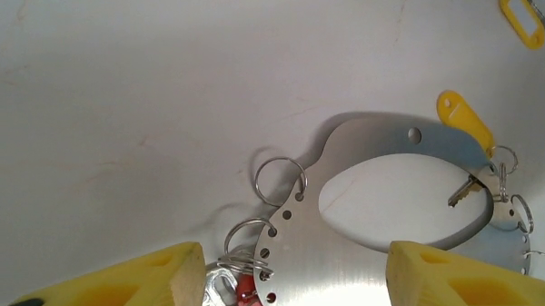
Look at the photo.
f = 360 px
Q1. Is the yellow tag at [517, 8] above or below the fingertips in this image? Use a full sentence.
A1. The yellow tag at [517, 8] appears above the fingertips in the image.

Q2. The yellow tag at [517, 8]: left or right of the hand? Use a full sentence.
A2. The lateral correction needed for the yellow tag at [517, 8] is to the right.

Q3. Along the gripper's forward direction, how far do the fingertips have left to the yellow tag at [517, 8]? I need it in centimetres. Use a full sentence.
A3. Ignoring sideways offset, the yellow tag at [517, 8] is ahead of the fingertips along the approach axis by 18.8 cm.

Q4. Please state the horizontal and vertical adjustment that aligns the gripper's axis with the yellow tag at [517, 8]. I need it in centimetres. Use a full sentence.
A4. To line the gripper up with the yellow tag at [517, 8] in its own frame, it should move 15.4 cm to the right and 4.0 cm up.

